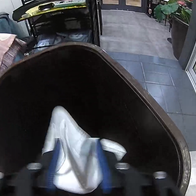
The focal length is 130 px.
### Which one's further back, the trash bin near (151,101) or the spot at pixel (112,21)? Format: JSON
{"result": "spot at pixel (112,21)"}

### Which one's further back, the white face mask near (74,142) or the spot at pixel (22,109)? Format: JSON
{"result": "spot at pixel (22,109)"}

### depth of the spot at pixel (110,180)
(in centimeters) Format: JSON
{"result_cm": 6.7}

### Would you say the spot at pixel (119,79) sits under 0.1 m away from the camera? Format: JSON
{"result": false}

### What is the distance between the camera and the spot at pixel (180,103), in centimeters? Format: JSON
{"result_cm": 94.3}

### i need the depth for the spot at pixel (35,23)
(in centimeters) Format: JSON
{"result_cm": 57.2}

